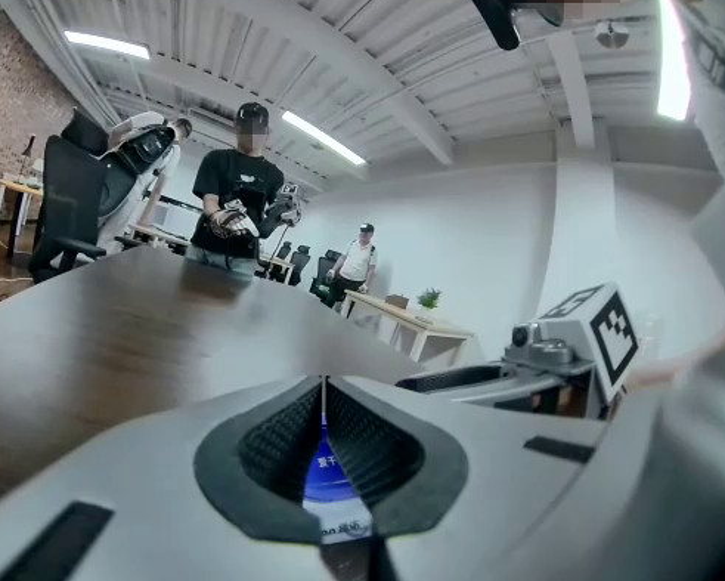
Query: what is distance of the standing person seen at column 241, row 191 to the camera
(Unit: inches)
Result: That's 33.4 inches.
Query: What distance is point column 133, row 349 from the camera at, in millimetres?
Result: 178 millimetres.
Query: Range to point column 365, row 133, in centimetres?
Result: I'd estimate 285.8 centimetres.
